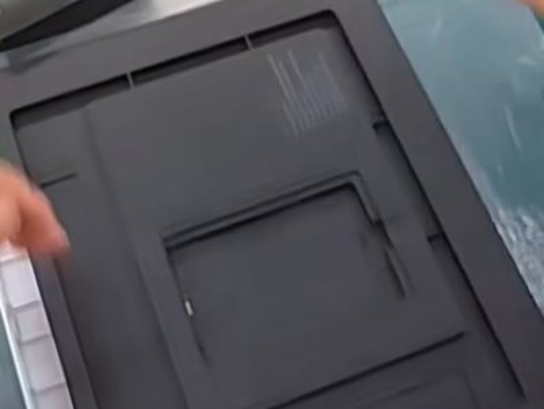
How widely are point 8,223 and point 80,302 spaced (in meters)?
0.152

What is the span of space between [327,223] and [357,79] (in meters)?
0.094

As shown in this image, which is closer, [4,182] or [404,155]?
[4,182]

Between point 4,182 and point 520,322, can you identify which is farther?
point 520,322

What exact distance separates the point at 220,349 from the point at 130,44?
199mm

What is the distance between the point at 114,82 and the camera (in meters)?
0.514

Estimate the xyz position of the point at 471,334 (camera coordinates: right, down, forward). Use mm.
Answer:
(107, 70, 461)

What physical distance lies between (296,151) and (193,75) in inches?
3.14

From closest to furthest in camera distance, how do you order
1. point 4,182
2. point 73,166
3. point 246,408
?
point 4,182, point 246,408, point 73,166

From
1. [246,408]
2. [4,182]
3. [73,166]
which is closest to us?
[4,182]

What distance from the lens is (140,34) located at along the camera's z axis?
0.530 metres

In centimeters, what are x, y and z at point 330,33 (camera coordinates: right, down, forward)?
(3.6, -10.6, 53.0)

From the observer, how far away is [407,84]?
517mm

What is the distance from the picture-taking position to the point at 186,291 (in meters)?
0.466

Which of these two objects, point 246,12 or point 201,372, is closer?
point 201,372

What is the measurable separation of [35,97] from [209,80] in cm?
10.4

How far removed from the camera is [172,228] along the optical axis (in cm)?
47.8

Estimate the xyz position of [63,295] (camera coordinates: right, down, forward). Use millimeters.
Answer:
(-112, 49, 458)

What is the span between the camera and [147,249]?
0.471 metres

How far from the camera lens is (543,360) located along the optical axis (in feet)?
1.482

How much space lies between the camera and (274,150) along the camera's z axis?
0.499 meters

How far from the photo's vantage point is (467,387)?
0.450 m

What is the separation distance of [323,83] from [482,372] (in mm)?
190
